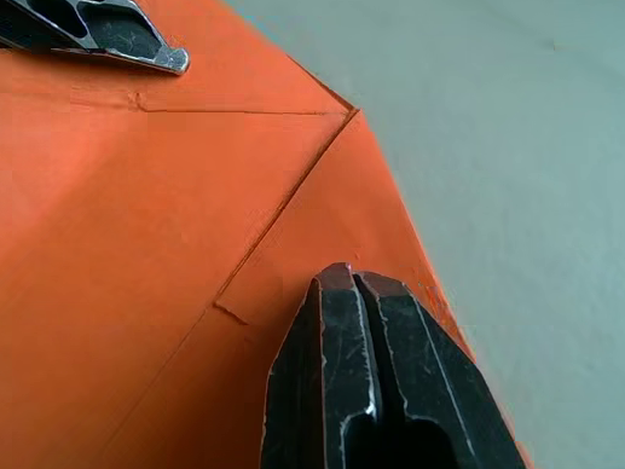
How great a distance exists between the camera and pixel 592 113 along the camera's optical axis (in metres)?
0.14

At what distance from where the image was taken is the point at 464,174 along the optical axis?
5.02 inches

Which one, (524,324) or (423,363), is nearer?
(423,363)

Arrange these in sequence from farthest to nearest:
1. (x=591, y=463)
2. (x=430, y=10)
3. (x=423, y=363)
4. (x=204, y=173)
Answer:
(x=430, y=10)
(x=204, y=173)
(x=591, y=463)
(x=423, y=363)

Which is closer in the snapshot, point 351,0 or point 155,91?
point 155,91

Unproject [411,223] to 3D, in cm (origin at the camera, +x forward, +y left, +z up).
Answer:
(11.9, -2.5, 0.3)

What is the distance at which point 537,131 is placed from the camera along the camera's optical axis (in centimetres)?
13.6

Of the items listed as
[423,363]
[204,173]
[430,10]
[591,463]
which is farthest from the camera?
[430,10]

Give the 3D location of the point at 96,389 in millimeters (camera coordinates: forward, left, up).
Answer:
(91, 41, -30)

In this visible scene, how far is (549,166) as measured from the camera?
12.9 centimetres

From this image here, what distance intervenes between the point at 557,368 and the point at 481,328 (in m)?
0.02

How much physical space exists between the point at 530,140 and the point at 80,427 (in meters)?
0.13

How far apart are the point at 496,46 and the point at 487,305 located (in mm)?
97

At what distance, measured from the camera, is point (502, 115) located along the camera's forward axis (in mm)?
140

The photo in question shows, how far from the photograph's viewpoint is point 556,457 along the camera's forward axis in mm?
89

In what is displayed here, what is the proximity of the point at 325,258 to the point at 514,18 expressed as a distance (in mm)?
123

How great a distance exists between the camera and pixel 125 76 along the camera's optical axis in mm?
138

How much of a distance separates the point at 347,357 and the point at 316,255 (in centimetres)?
4.5

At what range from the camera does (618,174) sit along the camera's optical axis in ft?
0.42

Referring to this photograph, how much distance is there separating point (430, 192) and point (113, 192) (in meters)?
0.08

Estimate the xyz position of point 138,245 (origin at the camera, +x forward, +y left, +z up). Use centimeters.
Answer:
(10.9, 4.0, -0.3)

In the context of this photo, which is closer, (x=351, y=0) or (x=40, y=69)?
(x=40, y=69)

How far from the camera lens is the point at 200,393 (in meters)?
0.09
